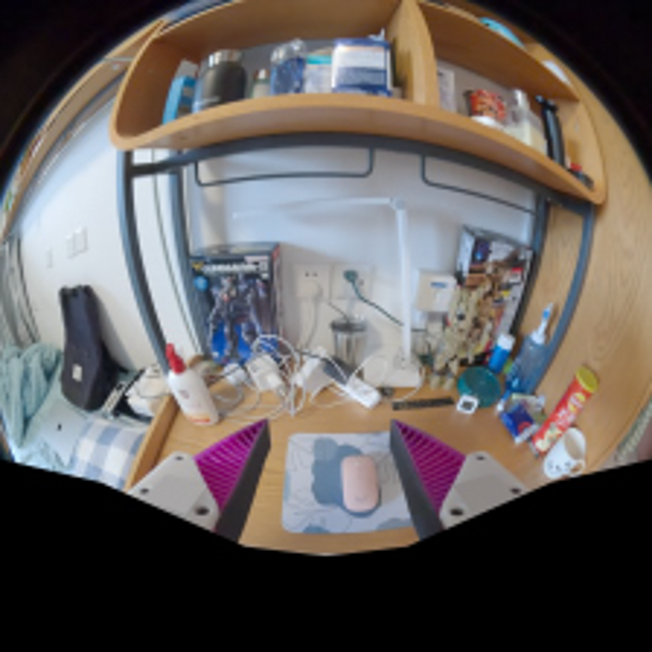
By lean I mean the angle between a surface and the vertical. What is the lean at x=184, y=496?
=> 59 deg
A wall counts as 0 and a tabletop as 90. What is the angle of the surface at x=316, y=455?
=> 90 deg
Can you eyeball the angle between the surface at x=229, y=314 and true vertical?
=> 1 deg
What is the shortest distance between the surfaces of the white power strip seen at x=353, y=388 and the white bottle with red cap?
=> 26.8 cm
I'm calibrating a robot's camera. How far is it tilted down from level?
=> 33 deg
